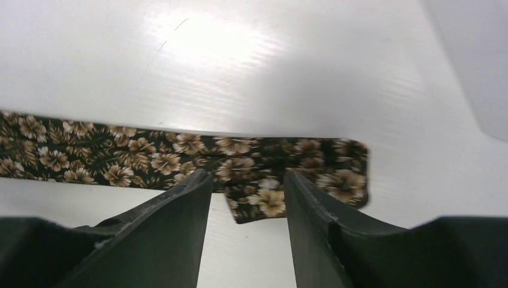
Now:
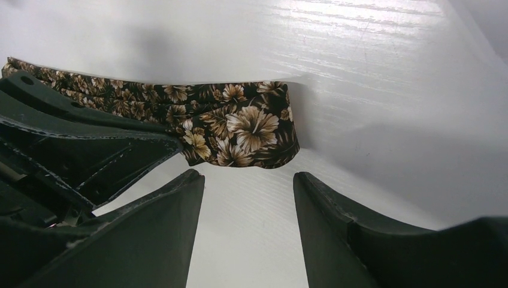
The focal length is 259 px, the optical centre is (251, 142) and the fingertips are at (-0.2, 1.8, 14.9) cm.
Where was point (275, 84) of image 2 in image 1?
[353, 143]
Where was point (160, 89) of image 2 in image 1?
[210, 140]
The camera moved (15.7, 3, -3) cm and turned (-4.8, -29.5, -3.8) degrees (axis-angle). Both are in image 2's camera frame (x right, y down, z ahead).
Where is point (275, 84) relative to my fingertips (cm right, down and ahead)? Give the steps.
Same point in image 1: (353, 143)
Lens distortion: small
Without the rotation = (353, 143) rotated by (4.8, 29.5, 3.8) degrees = (572, 132)
Shift in x = 572 - 275 = 297 px
Pixels from centre = 572 - 251 = 321 px
Depth = (focal length * move right - pixels from centre * move ahead) / shift = (259 * 15.7 - 321 * (-3)) / 297 = (4066.3 - (-963)) / 297 = 5029.3 / 297 = 16.9 cm
Right of the camera = (x - centre x) * depth / focal length = (275 - 251) * 16.9 / 259 = 1.6 cm
Down from the camera = (y - centre y) * depth / focal length = (84 - 142) * 16.9 / 259 = -3.8 cm
Offset = (right, down, depth) - fingertips = (1.6, -3.8, 16.9) - (-0.2, 1.8, 14.9) = (1.8, -5.6, 2.0) cm
If I closed now, would that point be between the fingertips? no
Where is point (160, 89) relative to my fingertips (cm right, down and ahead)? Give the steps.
Same point in image 1: (210, 140)
Lens distortion: small
Without the rotation = (210, 140) rotated by (4.8, 29.5, 3.8) degrees = (349, 119)
Shift in x = 349 - 160 = 189 px
Pixels from centre = 349 - 251 = 98 px
Depth = (focal length * move right - pixels from centre * move ahead) / shift = (259 * 15.7 - 98 * (-3)) / 189 = (4066.3 - (-294)) / 189 = 4360.3 / 189 = 23.1 cm
Right of the camera = (x - centre x) * depth / focal length = (160 - 251) * 23.1 / 259 = -8.1 cm
Down from the camera = (y - centre y) * depth / focal length = (89 - 142) * 23.1 / 259 = -4.7 cm
Offset = (right, down, depth) - fingertips = (-8.1, -4.7, 23.1) - (-0.2, 1.8, 14.9) = (-7.9, -6.5, 8.2) cm
If I closed now, would that point be between the fingertips? no
